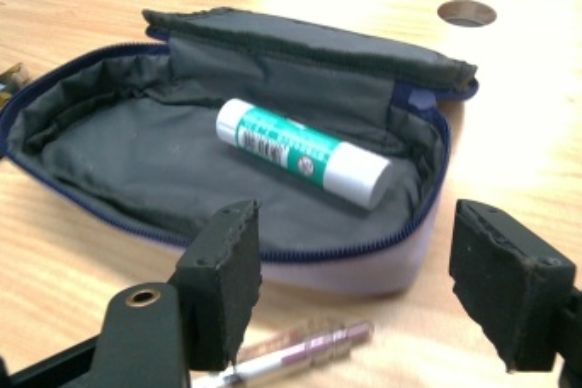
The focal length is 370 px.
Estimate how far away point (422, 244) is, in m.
0.149
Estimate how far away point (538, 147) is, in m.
0.219
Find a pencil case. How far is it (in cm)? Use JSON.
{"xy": [135, 160], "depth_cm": 20.8}
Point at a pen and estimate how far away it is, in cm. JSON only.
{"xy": [295, 349], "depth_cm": 15.1}
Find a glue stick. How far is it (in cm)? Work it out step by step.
Pixel: (307, 154)
Endpoints: (295, 173), (312, 129)
Size in pixels = sqrt((312 - 295)^2 + (173 - 129)^2) = 47 px
Actual size: about 2.4 cm
Distance = focal length * actual size / size in pixels = 370 * 2.4 / 47 = 18.9 cm
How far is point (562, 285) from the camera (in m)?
0.069
